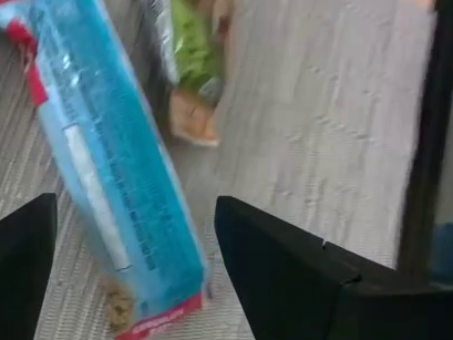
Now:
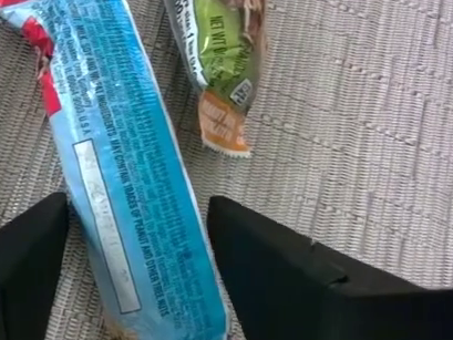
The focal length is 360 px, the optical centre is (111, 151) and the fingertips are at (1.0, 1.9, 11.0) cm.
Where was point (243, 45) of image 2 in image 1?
[210, 49]
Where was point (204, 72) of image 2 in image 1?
[176, 71]
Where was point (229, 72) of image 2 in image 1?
[198, 71]
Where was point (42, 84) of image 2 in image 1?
[29, 78]
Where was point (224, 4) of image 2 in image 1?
[196, 11]
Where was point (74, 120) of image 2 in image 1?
[61, 107]
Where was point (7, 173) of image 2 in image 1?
out of view
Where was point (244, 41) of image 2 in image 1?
[211, 45]
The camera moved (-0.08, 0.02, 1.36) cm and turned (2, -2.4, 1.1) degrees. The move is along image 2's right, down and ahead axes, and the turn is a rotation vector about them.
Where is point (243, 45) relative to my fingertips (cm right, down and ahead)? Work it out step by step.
Same point in image 1: (210, 49)
Lens distortion: small
With the camera's turn undone = (210, 49) rotated by (-2, 2.4, -1.1) degrees = (224, 59)
Shift in x = 224 - 243 = -19 px
Pixels from centre = 224 - 111 = 113 px
Depth = (focal length * move right - pixels from centre * move ahead) / shift = (360 * (-0.08) - 113 * 1.36) / (-19) = (-28.8 - 153.68) / (-19) = -182.48 / (-19) = 9.6 cm
Right of the camera = (x - centre x) * depth / focal length = (243 - 111) * 9.6 / 360 = 3.5 cm
Down from the camera = (y - centre y) * depth / focal length = (45 - 151) * 9.6 / 360 = -2.8 cm
Offset = (right, down, depth) - fingertips = (3.5, -2.8, 9.6) - (1.0, 1.9, 11.0) = (2.5, -4.7, -1.4) cm
Between the fingers? no
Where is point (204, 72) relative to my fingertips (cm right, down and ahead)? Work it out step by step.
Same point in image 1: (176, 71)
Lens distortion: small, but the shift is too small to rely on once the turn is undone
Depth by eye: about 9.8 cm
Right of the camera = (x - centre x) * depth / focal length = (204 - 111) * 9.8 / 360 = 2.5 cm
Down from the camera = (y - centre y) * depth / focal length = (72 - 151) * 9.8 / 360 = -2.2 cm
Offset = (right, down, depth) - fingertips = (2.5, -2.2, 9.8) - (1.0, 1.9, 11.0) = (1.5, -4.1, -1.2) cm
Between the fingers? no
